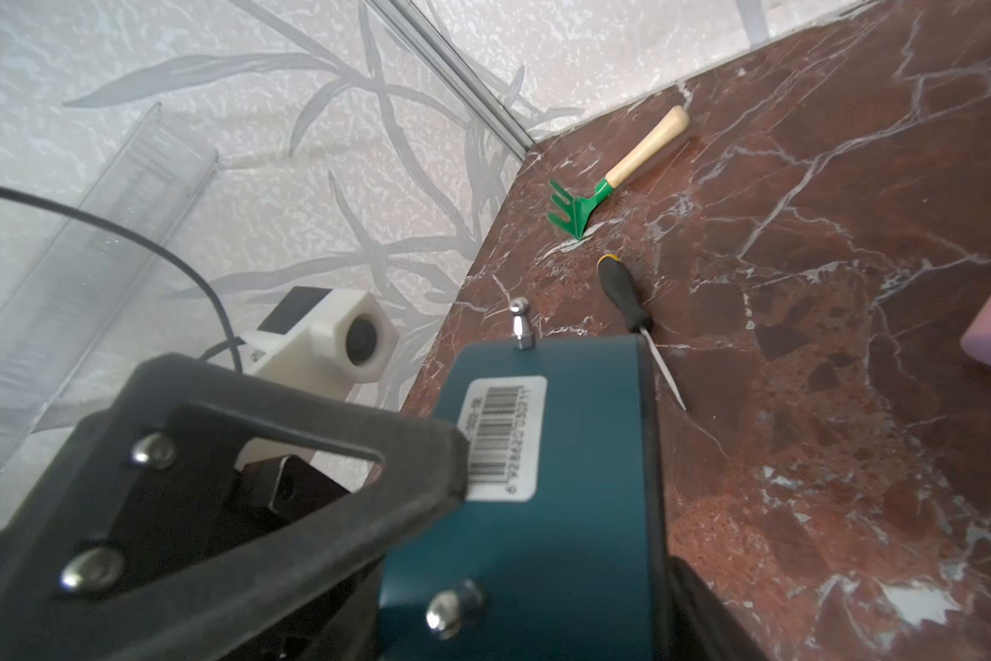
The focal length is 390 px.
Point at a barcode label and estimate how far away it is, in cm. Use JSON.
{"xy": [504, 438], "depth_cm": 8.4}
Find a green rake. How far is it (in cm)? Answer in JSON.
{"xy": [627, 162], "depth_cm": 39.7}
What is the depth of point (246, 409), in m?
0.088
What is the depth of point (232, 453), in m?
0.094
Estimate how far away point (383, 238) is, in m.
0.601
